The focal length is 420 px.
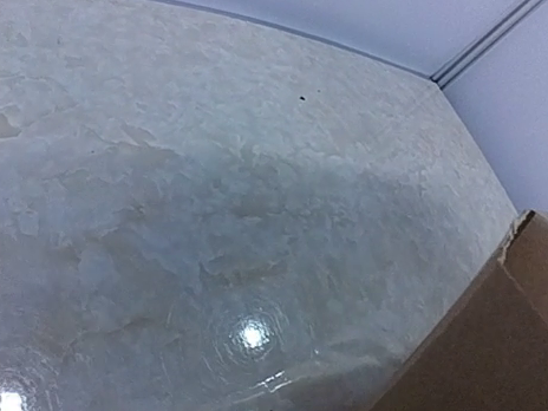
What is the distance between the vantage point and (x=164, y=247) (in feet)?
0.877

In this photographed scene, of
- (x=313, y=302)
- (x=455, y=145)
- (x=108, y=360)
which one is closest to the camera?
(x=108, y=360)

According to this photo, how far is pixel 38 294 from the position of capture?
0.205m

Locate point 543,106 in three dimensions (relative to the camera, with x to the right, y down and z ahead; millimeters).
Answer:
(525, -206, 688)

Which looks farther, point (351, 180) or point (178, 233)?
point (351, 180)

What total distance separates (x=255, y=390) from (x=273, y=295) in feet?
0.234

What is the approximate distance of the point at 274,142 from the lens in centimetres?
39.1

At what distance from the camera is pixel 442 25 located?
2.277 feet

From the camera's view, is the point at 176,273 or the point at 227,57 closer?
the point at 176,273

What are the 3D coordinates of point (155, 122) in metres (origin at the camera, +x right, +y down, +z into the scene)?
(-0.095, -0.067, 0.323)

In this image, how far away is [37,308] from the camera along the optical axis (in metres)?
0.200

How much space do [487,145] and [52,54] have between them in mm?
800

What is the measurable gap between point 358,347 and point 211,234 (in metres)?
0.141

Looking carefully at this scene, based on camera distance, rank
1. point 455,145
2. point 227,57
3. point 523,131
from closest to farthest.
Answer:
point 227,57 → point 455,145 → point 523,131

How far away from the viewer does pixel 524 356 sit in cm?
7.1

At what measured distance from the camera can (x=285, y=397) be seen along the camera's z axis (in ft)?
0.820

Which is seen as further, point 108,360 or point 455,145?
point 455,145

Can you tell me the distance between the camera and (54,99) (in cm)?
27.9

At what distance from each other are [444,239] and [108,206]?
376mm

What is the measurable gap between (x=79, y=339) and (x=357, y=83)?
49.1cm

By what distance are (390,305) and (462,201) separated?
276mm

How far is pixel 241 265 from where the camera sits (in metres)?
0.293

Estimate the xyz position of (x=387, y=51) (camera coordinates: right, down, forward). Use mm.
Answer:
(206, -290, 723)
